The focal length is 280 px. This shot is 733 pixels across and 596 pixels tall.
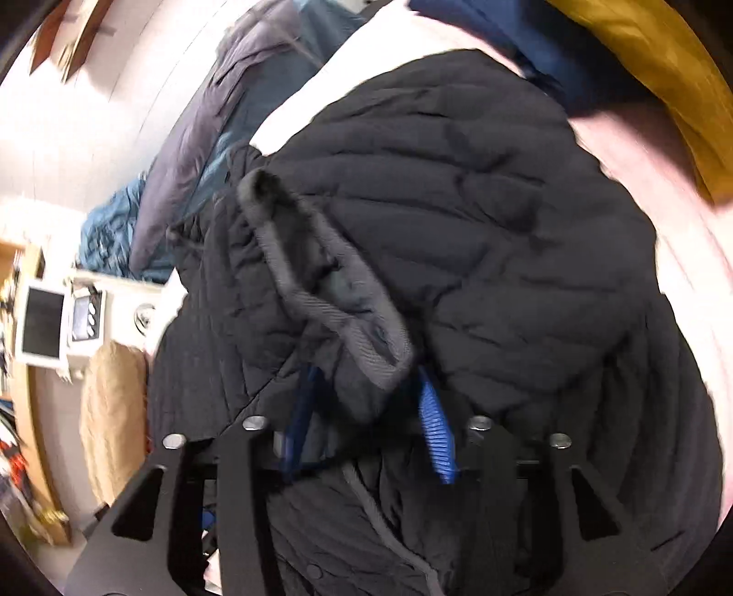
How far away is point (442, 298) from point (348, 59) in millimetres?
291

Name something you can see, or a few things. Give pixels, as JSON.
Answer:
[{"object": "small monitor", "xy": [41, 327]}]

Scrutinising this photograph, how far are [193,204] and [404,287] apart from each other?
1047mm

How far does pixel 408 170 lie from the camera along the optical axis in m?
0.113

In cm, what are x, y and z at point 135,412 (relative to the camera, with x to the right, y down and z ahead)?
(-45.7, 22.6, 39.4)

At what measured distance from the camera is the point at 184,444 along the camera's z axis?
0.199 feet

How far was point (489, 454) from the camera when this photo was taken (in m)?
0.061

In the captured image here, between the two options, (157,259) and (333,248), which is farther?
(157,259)

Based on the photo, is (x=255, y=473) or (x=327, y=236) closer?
(x=255, y=473)

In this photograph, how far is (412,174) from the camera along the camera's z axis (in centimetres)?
11.2

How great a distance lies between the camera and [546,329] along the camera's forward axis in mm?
86

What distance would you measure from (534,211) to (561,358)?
58mm

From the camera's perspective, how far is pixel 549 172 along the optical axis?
0.087 m

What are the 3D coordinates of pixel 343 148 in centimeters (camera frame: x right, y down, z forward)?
(-1.0, -7.5, 12.7)

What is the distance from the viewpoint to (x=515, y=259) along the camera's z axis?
9.8 centimetres

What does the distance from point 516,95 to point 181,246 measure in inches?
13.85

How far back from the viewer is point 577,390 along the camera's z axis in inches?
3.65

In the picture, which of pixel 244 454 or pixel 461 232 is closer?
pixel 244 454
